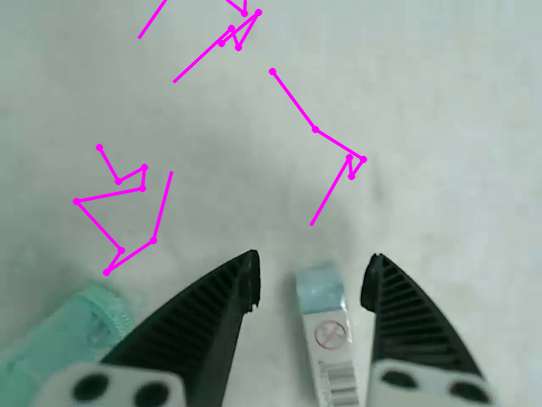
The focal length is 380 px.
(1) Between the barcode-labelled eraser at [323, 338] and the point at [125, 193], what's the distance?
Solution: around 0.101 metres
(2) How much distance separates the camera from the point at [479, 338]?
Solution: around 0.177 metres
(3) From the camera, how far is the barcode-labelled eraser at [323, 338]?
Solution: around 0.163 metres
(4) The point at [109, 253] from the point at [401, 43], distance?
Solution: around 0.142 metres
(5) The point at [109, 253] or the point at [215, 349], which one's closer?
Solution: the point at [215, 349]
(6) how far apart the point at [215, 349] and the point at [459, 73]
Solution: around 0.130 metres
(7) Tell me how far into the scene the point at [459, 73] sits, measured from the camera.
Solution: around 0.145 metres
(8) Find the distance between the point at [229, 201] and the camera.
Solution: around 0.154 metres
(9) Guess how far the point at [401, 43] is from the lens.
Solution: around 0.140 metres
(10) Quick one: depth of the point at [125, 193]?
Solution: around 0.151 metres
